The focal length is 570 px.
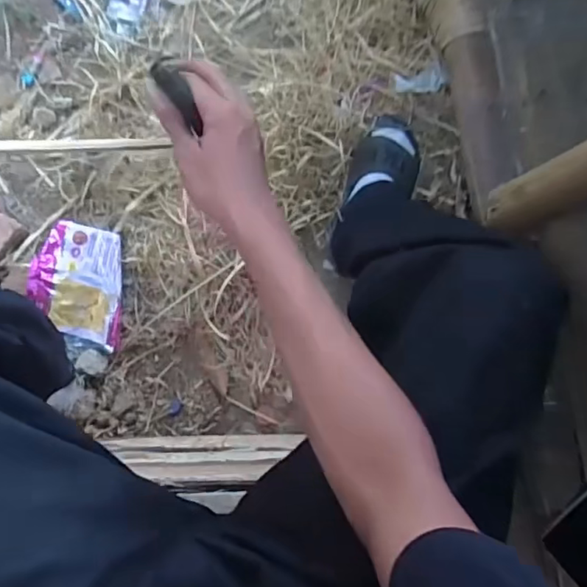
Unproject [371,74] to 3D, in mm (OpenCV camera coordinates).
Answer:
(121, -355, 933)

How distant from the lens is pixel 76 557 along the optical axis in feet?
1.39

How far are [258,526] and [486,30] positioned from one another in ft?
2.12

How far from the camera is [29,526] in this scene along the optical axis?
41.2 centimetres

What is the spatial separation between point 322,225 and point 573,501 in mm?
511

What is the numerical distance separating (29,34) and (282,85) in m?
0.43

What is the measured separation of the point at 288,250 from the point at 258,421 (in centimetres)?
52.5

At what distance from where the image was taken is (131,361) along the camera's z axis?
87.8 centimetres

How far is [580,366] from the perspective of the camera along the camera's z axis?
0.70 meters

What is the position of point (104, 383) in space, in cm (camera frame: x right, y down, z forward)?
(-29.6, 13.9, 85.9)

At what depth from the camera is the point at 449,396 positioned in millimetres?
480

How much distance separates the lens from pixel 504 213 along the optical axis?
2.204 ft

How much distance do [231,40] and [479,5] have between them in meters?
0.40

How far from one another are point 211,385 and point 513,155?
1.752 feet

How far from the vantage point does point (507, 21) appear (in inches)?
28.95

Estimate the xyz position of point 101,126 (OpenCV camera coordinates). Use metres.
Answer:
(-0.303, -0.261, 0.864)

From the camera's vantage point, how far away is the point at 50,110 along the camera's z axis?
893 mm

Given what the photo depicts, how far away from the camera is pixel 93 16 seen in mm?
921
